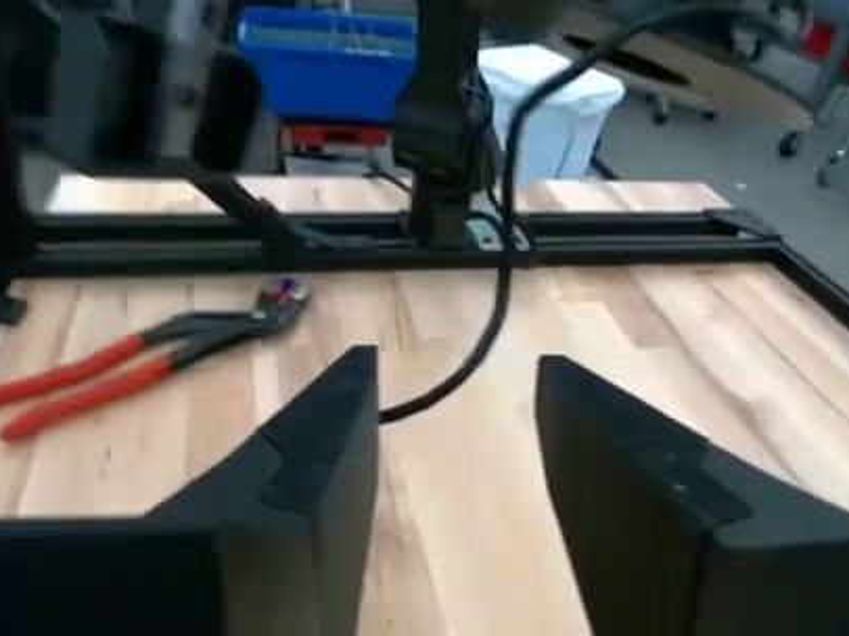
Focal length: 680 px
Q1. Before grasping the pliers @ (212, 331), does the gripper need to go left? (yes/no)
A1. yes

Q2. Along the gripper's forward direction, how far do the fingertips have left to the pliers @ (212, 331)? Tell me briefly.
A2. Roughly 13.8 inches ahead of the tips.

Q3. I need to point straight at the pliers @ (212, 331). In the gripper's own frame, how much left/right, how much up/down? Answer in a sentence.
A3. It's 5.8 inches left and 6.5 inches down in the gripper's frame.

